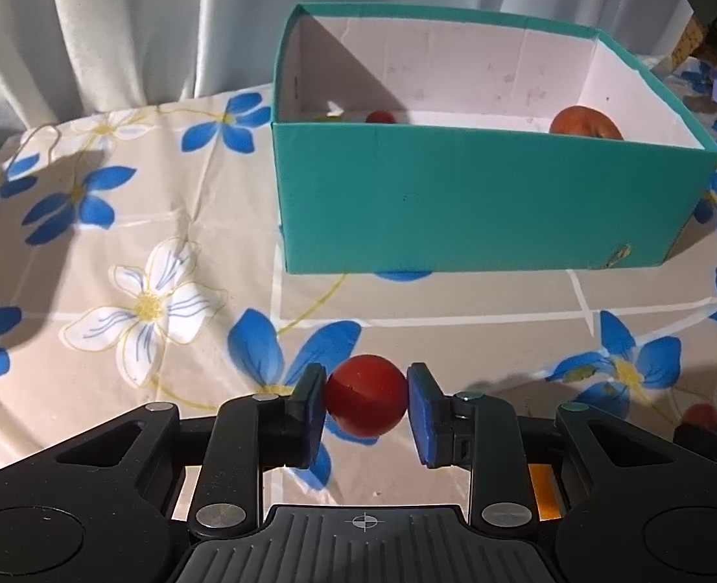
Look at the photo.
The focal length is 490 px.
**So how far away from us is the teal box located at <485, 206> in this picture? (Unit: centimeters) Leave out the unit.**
26.6

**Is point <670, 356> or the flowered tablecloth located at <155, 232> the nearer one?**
point <670, 356>

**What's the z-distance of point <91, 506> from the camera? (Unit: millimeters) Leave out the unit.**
58

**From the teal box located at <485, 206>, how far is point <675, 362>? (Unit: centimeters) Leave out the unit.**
16.7

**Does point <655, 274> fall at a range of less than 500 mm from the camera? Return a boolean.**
True

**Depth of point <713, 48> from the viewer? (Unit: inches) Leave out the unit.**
15.0

